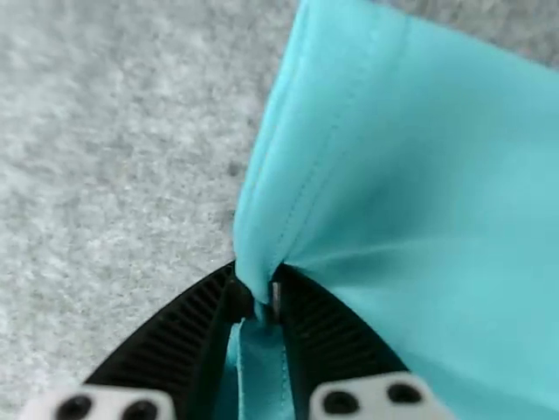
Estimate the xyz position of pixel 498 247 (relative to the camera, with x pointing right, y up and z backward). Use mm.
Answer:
(65, -12, -112)

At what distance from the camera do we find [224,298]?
109 millimetres

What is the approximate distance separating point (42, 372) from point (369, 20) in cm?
16.6

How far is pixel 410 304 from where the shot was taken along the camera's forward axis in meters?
0.12

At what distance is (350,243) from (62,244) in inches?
3.30

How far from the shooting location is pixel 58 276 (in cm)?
12.4

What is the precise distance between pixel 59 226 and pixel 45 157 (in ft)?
0.07

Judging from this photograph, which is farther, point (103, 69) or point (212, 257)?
point (212, 257)

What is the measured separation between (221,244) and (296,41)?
59 mm

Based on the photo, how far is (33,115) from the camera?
0.306ft

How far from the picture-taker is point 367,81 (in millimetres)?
87

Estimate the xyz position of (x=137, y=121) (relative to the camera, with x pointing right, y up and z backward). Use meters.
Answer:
(-0.031, 0.020, -0.094)

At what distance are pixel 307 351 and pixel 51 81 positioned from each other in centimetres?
8.4

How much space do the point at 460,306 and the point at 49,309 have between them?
13.3 centimetres

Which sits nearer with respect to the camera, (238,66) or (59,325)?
(238,66)

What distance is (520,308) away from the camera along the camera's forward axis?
12.0 cm

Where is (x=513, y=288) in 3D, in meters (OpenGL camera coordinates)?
(0.072, -0.024, -0.118)

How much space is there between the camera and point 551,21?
80 millimetres

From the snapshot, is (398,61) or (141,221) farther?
(141,221)

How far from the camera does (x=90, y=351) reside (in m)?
0.15

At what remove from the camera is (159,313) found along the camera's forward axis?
10.1 centimetres

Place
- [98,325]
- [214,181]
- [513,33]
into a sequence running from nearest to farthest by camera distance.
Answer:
[513,33] → [214,181] → [98,325]

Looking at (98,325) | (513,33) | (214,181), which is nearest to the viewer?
(513,33)
